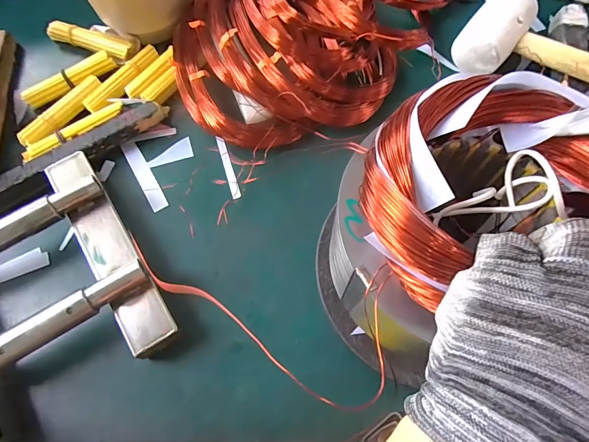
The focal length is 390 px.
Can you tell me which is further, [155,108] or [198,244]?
[155,108]

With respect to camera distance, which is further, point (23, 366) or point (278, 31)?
point (278, 31)

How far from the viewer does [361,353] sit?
12.16 inches

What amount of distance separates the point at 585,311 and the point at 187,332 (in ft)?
0.899

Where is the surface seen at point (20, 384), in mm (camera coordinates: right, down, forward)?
(-221, 132, 312)

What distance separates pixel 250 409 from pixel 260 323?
0.217 ft

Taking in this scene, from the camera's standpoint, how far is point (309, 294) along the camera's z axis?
0.344m

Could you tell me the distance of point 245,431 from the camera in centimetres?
30.0

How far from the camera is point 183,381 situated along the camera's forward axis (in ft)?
1.017

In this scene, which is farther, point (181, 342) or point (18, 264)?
point (18, 264)

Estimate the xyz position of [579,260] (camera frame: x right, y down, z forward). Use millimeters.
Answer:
(103, 14, 139)

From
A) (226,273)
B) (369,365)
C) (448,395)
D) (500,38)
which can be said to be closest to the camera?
(448,395)

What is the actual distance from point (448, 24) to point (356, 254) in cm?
38.1

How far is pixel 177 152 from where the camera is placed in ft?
1.299

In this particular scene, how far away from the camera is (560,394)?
0.140 metres

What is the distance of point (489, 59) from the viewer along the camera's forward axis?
387 mm

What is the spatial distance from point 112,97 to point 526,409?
43.0 cm

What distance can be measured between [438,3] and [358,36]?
134 millimetres

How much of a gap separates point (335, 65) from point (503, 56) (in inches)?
6.59

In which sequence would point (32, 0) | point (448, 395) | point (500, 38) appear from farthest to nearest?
point (32, 0) > point (500, 38) > point (448, 395)

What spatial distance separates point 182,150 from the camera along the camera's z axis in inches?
15.57

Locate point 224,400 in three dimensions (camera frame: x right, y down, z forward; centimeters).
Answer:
(-5.6, 14.3, 30.7)

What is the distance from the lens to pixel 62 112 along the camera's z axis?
401 mm
